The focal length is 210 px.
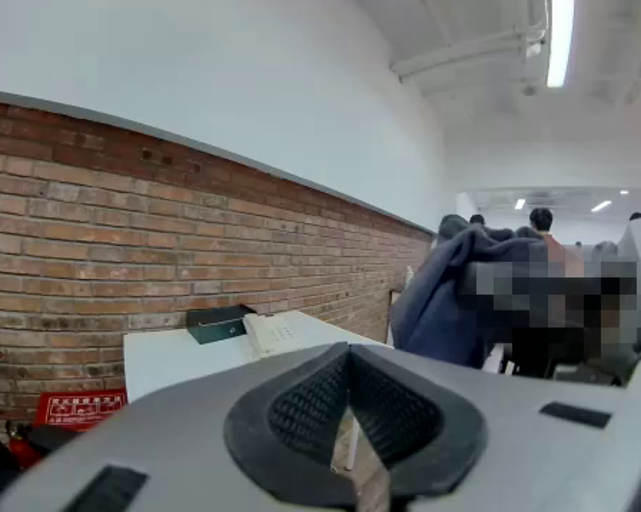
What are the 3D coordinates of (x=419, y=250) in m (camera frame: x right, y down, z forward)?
(1.264, -0.051, 2.571)

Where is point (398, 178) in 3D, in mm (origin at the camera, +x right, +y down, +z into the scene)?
(656, -663, 1678)

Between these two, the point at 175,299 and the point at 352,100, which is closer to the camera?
the point at 175,299

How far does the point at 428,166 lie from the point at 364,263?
159.0 centimetres

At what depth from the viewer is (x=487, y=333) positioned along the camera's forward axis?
140 mm

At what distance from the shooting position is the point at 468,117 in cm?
239.4

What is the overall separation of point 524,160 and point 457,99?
51.47 inches

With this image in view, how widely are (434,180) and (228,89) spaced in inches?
100.56

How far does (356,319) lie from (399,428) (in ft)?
5.406

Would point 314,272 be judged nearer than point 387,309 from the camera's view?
Yes

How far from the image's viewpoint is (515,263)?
11.7 cm

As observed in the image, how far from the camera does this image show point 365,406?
9.4cm

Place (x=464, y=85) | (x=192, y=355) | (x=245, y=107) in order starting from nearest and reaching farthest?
(x=192, y=355), (x=245, y=107), (x=464, y=85)

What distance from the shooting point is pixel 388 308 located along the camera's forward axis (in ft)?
6.659

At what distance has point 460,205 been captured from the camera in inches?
115.11

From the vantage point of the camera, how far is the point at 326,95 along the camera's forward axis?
100.7cm

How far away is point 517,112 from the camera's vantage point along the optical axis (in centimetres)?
192.9

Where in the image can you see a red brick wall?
(106, 229)
